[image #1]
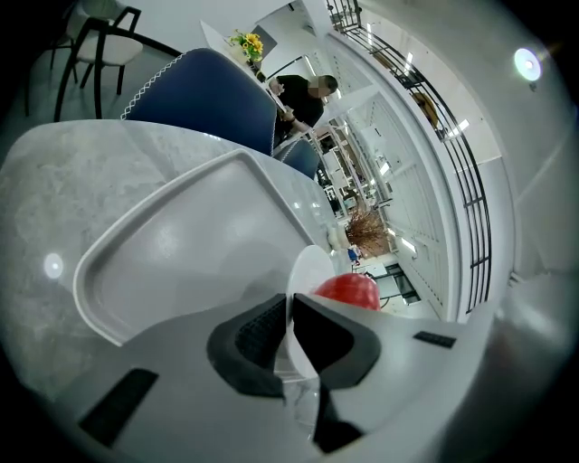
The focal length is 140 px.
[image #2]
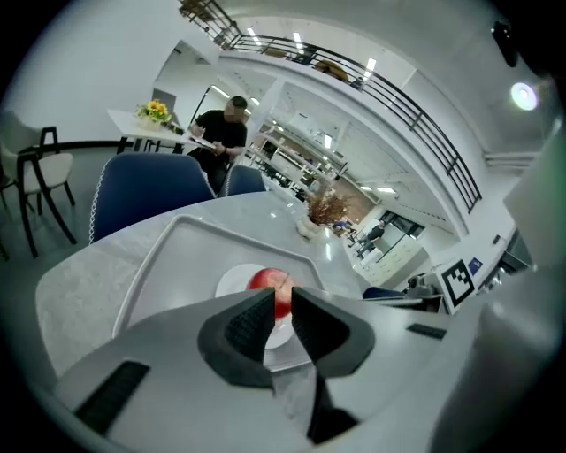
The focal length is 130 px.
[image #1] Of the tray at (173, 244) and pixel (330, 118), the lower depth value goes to the tray at (173, 244).
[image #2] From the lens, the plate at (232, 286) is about 217 mm away.
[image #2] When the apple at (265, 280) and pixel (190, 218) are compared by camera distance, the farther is pixel (190, 218).
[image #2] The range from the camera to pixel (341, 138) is 3300 mm.
